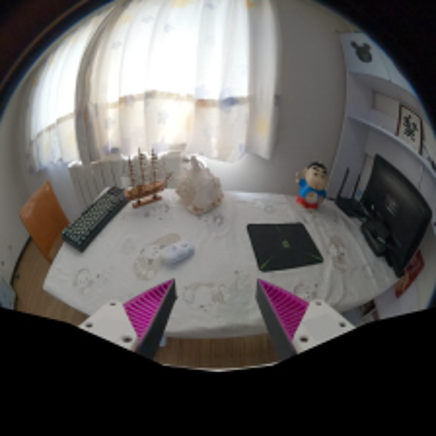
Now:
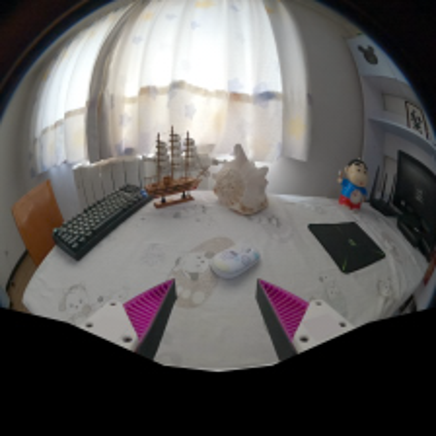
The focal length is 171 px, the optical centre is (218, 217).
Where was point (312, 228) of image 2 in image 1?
[249, 228]
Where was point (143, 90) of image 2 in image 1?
[121, 99]
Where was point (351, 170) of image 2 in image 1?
[308, 173]
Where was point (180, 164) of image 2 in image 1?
[148, 175]
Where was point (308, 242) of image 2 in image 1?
[239, 240]
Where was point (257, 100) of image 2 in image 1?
[222, 105]
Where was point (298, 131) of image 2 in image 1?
[263, 131]
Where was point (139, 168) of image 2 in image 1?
[123, 167]
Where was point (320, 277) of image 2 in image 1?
[236, 270]
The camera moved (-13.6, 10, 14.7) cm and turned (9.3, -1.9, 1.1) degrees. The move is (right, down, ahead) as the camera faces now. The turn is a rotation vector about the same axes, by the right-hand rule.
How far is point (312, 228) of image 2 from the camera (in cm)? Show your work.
Match in image 1: (249, 228)
Lens distortion: too large to triangulate
Estimated depth ≈ 43.6 cm
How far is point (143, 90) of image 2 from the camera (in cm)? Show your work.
Match in image 1: (121, 99)
Lens distortion: too large to triangulate
Estimated depth ≈ 55.7 cm
